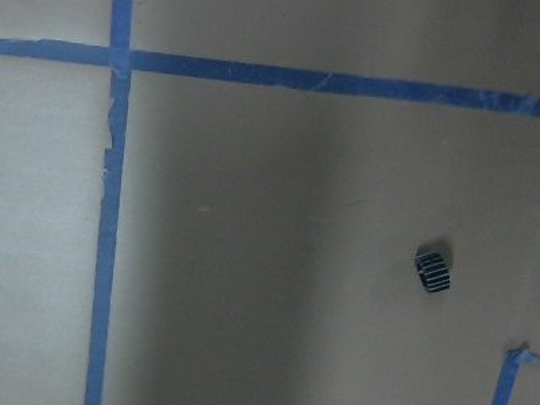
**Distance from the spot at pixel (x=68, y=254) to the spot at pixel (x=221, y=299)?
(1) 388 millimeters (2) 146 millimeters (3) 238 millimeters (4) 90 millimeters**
(4) 90 millimeters

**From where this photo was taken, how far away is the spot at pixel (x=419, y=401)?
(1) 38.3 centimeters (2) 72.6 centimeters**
(1) 38.3 centimeters

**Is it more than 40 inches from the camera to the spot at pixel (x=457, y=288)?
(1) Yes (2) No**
(2) No

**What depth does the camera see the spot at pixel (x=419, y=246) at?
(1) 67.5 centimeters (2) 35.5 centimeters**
(2) 35.5 centimeters

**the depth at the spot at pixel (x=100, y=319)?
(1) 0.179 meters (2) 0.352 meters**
(2) 0.352 meters

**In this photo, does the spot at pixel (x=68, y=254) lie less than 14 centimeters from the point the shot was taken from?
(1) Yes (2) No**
(2) No

